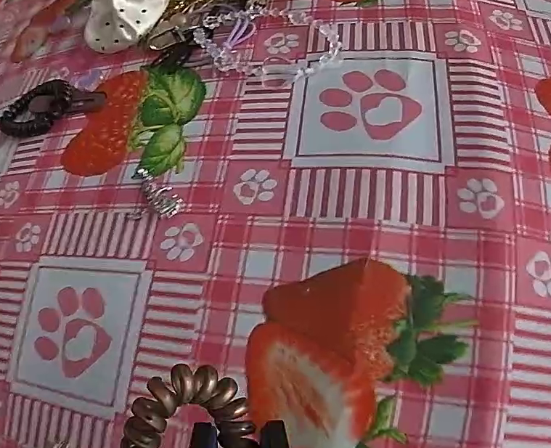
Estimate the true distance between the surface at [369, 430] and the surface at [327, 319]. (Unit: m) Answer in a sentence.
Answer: The estimated distance from the surface at [327, 319] to the surface at [369, 430] is 0.045 m.
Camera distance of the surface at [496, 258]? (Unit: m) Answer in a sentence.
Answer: The image puts the surface at [496, 258] at a depth of 0.160 m.
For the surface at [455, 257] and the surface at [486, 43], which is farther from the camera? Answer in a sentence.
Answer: Comparing the surface at [486, 43] and the surface at [455, 257], the more distant object is the surface at [486, 43].
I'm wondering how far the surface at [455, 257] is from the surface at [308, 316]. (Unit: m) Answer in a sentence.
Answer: distance from the surface at [308, 316] to the surface at [455, 257] is roughly 0.063 m
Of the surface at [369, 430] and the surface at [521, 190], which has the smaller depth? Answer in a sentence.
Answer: From the camera's viewpoint, the closer of the surface at [369, 430] and the surface at [521, 190] is the surface at [369, 430].
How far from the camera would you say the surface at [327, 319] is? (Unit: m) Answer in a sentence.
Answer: The camera is separated from the surface at [327, 319] by 0.166 m.
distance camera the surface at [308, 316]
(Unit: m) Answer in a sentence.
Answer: In this image, the depth of the surface at [308, 316] is roughly 0.169 m.
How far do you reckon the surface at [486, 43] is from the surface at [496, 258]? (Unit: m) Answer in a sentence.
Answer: The real-world distance between the surface at [486, 43] and the surface at [496, 258] is approximately 0.123 m.
